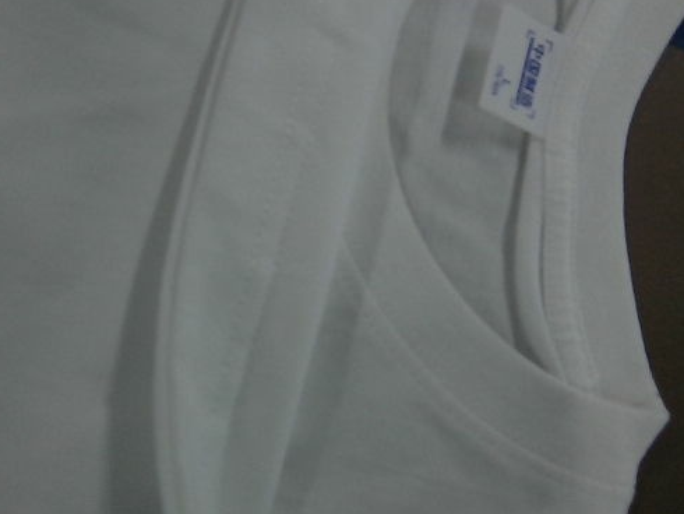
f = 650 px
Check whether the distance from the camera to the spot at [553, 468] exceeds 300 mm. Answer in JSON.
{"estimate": false}
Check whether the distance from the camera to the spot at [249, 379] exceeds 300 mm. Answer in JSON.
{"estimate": false}
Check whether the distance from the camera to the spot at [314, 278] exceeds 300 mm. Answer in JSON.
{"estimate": false}
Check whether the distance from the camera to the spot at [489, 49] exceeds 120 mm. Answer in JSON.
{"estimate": true}
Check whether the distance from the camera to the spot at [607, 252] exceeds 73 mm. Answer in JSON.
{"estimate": true}
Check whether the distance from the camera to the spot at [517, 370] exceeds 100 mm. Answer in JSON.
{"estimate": true}
